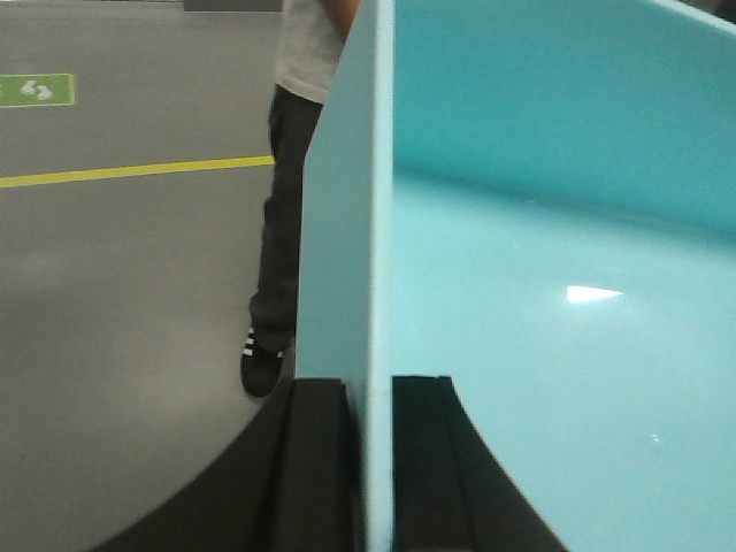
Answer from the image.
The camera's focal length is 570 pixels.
- How far back from the lens is the point at (28,119)?
A: 205.4 centimetres B: 370.8 centimetres C: 113.7 centimetres D: 669.5 centimetres
- A: 205.4 centimetres
- I'm trying to figure out if the point at (51,211) or the point at (620,482) is closer to the camera. Which?
A: the point at (51,211) B: the point at (620,482)
- B: the point at (620,482)
- Between the point at (202,238) and the point at (731,286), what's closest to the camera?
A: the point at (202,238) B: the point at (731,286)
- B: the point at (731,286)
- Looking at this photo, what's the depth of the point at (635,185)?
A: 13.9 centimetres B: 25.2 centimetres
- B: 25.2 centimetres
- the depth at the point at (704,374)?
A: 39.1 centimetres B: 25.9 centimetres
- B: 25.9 centimetres
- how far is the point at (731,286) from the point at (620,482) in real life
A: 8.5 centimetres B: 17.9 centimetres C: 12.4 centimetres
- C: 12.4 centimetres
- How far would I have to move to get from the point at (635,185) to the point at (28,119) in a straight line?
A: 473.4 centimetres B: 327.1 centimetres C: 226.1 centimetres
- C: 226.1 centimetres
